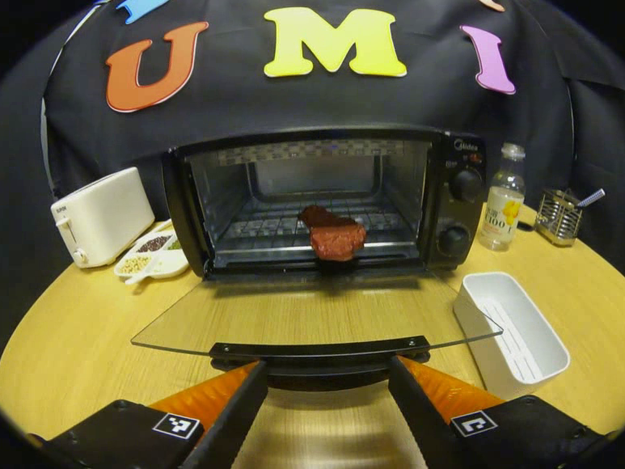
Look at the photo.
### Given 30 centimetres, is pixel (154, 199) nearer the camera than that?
no

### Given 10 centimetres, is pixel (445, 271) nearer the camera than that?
no

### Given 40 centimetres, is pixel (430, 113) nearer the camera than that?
no

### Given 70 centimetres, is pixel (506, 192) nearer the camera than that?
yes

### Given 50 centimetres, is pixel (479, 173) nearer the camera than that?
yes

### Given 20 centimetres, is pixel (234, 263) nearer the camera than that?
no

